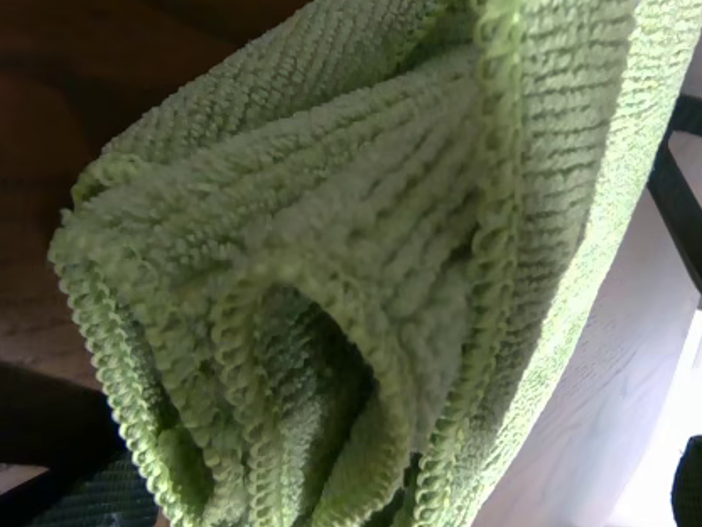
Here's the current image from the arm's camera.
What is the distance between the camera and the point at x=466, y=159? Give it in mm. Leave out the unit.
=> 61
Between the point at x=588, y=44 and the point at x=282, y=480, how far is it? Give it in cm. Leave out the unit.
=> 5.8
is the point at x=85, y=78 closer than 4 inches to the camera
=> Yes.
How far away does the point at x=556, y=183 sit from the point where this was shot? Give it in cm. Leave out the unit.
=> 5.4
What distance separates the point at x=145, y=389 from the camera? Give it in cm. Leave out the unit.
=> 6.2
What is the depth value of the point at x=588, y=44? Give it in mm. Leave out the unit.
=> 50
